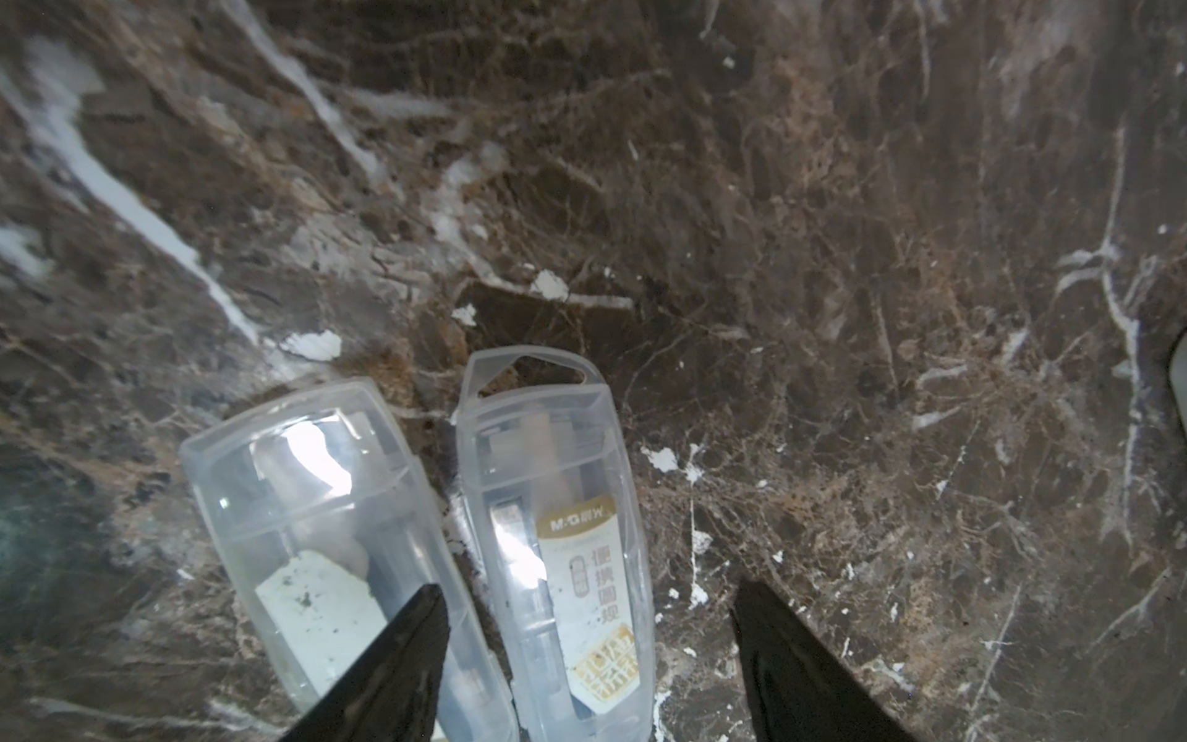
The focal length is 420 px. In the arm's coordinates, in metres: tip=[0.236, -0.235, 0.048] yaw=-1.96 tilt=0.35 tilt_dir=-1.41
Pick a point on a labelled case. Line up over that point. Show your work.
Labelled case: at (560, 540)
Spot straight below the gripper: (569, 552)
Offset right in the image ≈ -0.002 m
Offset up in the image ≈ 0.005 m
Image right, in the arm's axes = (cos(yaw), sin(yaw)) = (cos(-1.96), sin(-1.96)) = (-0.379, -0.925)
Image up, in the arm's axes = (-sin(yaw), cos(yaw)) = (0.925, -0.379)
Move = offset right * image right + offset up * image up = -0.002 * (-0.379, -0.925) + 0.005 * (0.925, -0.379) = (0.005, 0.000) m
Target = tip + move = (0.236, -0.235) + (0.005, 0.000) = (0.241, -0.235) m
Length of the move = sqrt(0.005^2 + 0.000^2) = 0.005 m
Lined up to begin with (within 0.02 m)? 0.005 < 0.02, so yes
